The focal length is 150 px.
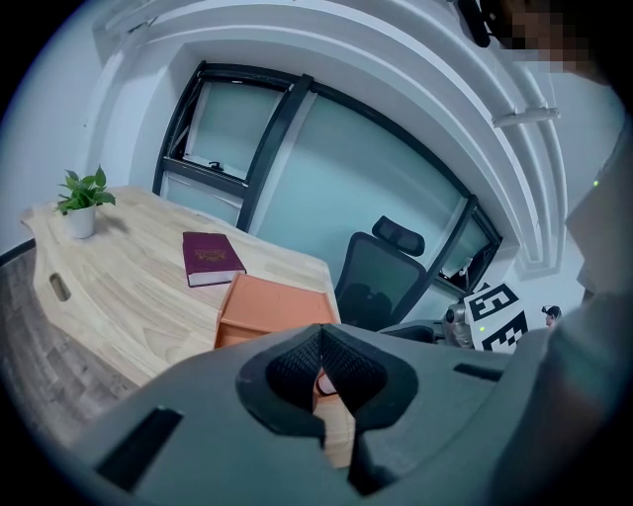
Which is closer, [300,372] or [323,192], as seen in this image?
[300,372]

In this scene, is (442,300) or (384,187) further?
(442,300)

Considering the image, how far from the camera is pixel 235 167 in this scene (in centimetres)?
102.6

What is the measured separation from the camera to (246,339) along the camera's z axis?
26.2cm

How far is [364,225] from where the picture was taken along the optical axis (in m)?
1.127

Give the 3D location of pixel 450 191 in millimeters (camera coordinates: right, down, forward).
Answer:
(1191, -548, 1029)

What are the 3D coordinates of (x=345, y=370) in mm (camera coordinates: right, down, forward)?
(16, 68, 72)

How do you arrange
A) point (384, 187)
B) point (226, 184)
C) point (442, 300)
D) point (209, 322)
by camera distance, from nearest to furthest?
point (209, 322) → point (226, 184) → point (384, 187) → point (442, 300)

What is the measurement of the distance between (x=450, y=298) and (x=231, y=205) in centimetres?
261.4

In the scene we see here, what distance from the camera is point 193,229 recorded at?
0.520 meters

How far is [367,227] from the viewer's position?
1133 mm

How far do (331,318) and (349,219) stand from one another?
895 millimetres

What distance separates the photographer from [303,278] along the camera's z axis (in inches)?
23.34

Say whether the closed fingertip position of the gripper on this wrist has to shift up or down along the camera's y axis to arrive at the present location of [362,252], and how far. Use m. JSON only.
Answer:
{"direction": "up", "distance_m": 0.050}

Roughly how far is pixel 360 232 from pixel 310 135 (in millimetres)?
756

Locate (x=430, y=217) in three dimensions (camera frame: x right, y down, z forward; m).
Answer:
(0.990, -0.300, 1.117)

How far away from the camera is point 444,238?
1172 millimetres

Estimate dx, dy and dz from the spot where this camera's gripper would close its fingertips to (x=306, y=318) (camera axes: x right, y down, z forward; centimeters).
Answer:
(-3.4, 9.2, 19.8)

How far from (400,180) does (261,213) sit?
1.085 meters

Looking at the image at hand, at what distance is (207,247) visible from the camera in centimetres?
39.6

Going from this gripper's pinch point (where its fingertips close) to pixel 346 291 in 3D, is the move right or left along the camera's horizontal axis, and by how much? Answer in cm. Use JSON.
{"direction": "right", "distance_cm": 16.0}

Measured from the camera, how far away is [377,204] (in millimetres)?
1068

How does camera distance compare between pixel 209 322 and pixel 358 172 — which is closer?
pixel 209 322

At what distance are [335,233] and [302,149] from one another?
2.166ft

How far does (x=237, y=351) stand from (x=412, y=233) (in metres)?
1.035

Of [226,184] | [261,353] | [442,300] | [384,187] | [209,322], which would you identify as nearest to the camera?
[261,353]

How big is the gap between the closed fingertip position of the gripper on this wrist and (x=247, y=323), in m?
0.195
